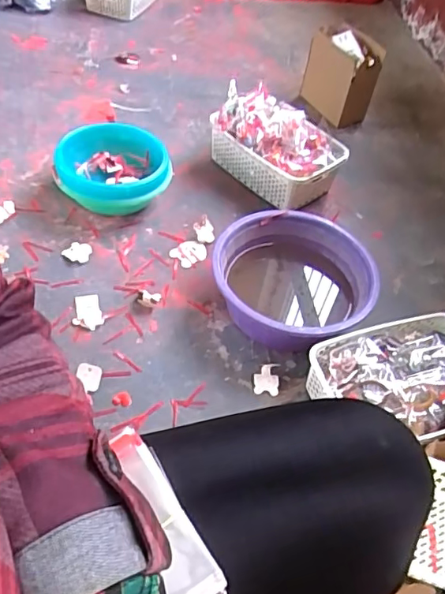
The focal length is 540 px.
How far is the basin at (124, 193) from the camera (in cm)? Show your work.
Endpoints: (52, 169), (172, 169)
Physical span ≈ 25.7 cm
Apparent span = 172 - 52 = 120 px
Depth = focal length · physical span / apparent span = 540 · 25.7 / 120 = 115.7 cm
